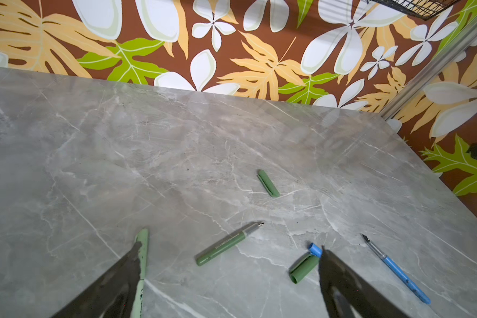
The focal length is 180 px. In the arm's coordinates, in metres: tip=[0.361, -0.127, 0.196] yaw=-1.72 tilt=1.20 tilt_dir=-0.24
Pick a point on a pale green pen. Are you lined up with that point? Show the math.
Pale green pen: at (143, 252)
Spot straight below the gripper: (192, 304)
Gap right in the image ~ -0.072 m
Gap up in the image ~ 0.050 m
Image right, in the arm's axes = (cos(yaw), sin(yaw)) = (cos(-1.72), sin(-1.72)) = (-0.149, -0.989)
Image up, in the arm's axes = (-sin(yaw), cos(yaw)) = (0.989, -0.149)
Move = gap right * image right + gap up * image up = -0.072 * (-0.149, -0.989) + 0.050 * (0.989, -0.149) = (0.060, 0.064) m
Goal = tip + move = (0.361, -0.127) + (0.060, 0.064) = (0.421, -0.063) m
Length of the move = sqrt(0.060**2 + 0.064**2) = 0.088 m
Lined up (within 0.02 m)? 0.088 >= 0.02, so no
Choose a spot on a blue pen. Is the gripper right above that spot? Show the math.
Blue pen: at (395, 269)
Spot straight below the gripper: (192, 304)
Gap right in the image ~ 0.346 m
Gap up in the image ~ 0.048 m
Image right, in the arm's axes = (cos(yaw), sin(yaw)) = (cos(-1.72), sin(-1.72)) = (-0.149, -0.989)
Image up, in the arm's axes = (-sin(yaw), cos(yaw)) = (0.989, -0.149)
Move = gap right * image right + gap up * image up = 0.346 * (-0.149, -0.989) + 0.048 * (0.989, -0.149) = (-0.004, -0.349) m
Goal = tip + move = (0.361, -0.127) + (-0.004, -0.349) = (0.357, -0.476) m
Length of the move = sqrt((-0.004)**2 + (-0.349)**2) = 0.349 m
Lined up (within 0.02 m)? 0.349 >= 0.02, so no
